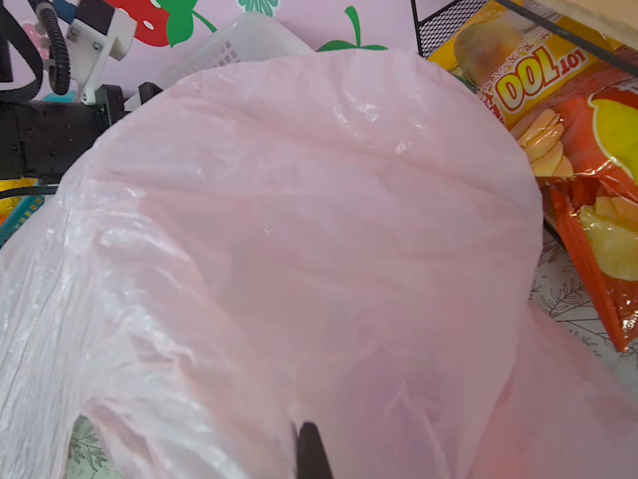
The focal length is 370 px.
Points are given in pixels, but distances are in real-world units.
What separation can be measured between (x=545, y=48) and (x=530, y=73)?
0.020 meters

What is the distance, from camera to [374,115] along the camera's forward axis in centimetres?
19.5

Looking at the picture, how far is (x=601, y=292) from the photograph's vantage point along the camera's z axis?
203 millimetres

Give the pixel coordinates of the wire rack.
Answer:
[448, 25]

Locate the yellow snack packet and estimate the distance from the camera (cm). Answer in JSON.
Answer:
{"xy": [514, 62], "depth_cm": 26.9}

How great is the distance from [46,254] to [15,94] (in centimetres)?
18.2

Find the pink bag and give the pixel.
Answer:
(291, 256)

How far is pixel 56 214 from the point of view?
140 millimetres

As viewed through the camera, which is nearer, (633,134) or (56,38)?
(633,134)

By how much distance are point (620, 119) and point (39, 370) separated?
27.9cm

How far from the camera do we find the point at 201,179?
0.490 feet

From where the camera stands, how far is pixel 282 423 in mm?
90

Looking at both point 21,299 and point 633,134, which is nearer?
point 21,299

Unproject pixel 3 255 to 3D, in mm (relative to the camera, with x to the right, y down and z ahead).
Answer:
(-138, 7, 155)

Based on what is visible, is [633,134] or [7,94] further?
[7,94]

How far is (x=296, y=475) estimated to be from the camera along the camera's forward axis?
7.5 centimetres

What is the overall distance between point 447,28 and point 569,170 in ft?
0.696

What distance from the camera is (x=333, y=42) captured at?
0.512 meters

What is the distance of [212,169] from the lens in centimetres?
15.4

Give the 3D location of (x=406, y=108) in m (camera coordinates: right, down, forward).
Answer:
(0.045, -0.064, 0.197)
